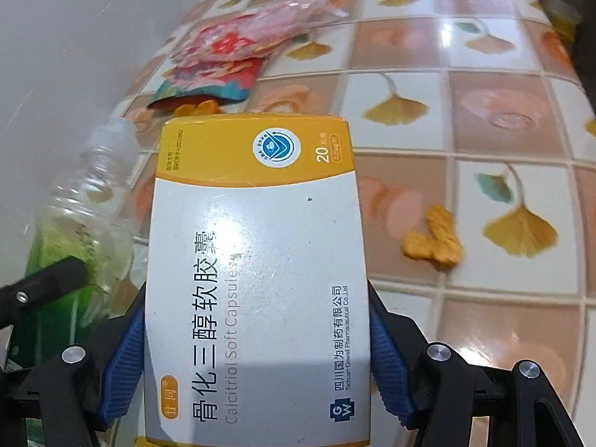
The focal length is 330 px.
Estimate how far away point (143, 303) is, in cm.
10.4
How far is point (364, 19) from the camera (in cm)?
34.0
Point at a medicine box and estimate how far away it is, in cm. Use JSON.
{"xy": [256, 282], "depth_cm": 10.4}
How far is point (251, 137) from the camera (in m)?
0.12
